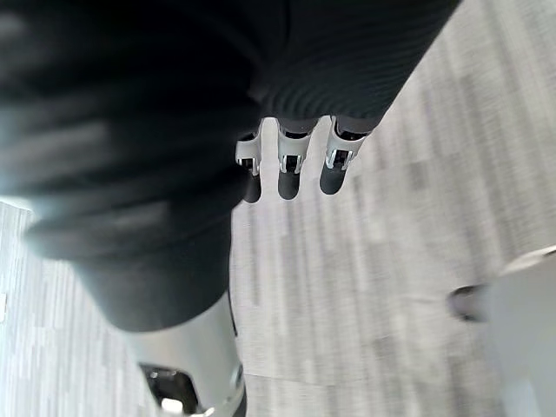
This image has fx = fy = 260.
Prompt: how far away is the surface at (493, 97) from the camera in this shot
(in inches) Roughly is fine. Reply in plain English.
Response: The camera is separated from the surface at (493, 97) by 20 inches.

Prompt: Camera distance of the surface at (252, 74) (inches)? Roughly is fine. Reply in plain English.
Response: The surface at (252, 74) sits 2 inches from the camera.

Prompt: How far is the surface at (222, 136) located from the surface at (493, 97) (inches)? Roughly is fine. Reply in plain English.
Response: Measured in 3D, the distance from the surface at (222, 136) to the surface at (493, 97) is 26 inches.

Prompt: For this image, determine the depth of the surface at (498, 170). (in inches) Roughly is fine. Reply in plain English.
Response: In camera coordinates, the surface at (498, 170) has a depth of 19 inches.

